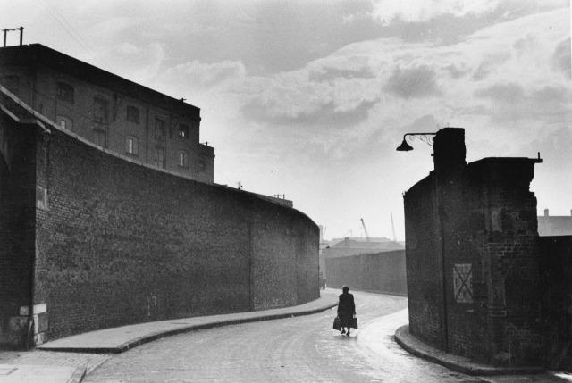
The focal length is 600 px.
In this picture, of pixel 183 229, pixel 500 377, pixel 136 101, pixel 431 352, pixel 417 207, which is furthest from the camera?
pixel 136 101

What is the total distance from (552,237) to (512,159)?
164cm

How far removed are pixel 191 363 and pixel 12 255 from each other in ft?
16.5

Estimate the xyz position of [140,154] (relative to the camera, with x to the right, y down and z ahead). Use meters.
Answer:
(-10.94, -2.83, 45.28)

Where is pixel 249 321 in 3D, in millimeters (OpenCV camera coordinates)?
(-1420, 5120, 23578)

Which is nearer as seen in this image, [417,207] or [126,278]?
[417,207]

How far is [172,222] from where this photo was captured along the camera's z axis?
857 inches

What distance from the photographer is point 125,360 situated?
12492 mm

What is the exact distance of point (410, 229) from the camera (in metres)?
17.3

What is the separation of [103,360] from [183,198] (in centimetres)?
1067

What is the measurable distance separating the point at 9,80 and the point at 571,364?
37053 mm

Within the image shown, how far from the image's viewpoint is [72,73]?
39750 millimetres

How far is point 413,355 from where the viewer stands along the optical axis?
13844 mm

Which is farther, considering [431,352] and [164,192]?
[164,192]

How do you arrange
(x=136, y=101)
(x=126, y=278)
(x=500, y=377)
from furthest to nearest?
(x=136, y=101) > (x=126, y=278) > (x=500, y=377)

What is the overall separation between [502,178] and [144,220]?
12.4 m

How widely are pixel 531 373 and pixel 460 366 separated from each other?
1.22 m

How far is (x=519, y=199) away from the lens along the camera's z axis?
1141 centimetres

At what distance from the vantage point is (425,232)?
15.2 meters

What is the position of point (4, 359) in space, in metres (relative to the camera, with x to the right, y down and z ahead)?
(-5.63, 3.36, 12.01)

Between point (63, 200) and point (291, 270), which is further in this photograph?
point (291, 270)

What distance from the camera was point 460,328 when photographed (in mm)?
12430

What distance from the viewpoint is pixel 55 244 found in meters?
15.0
